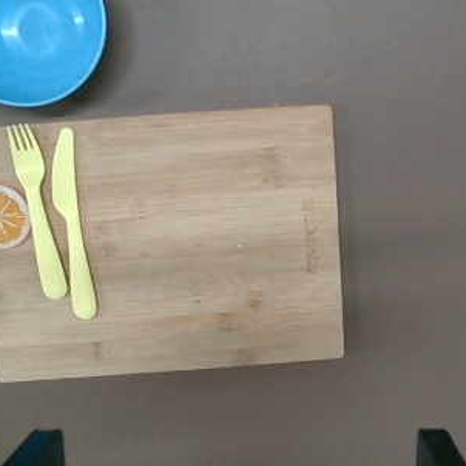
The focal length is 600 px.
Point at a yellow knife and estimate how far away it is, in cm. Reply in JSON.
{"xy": [64, 164], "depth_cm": 52.4}
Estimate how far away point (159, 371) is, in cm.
56.2
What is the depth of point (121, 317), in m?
0.55
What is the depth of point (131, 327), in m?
0.55
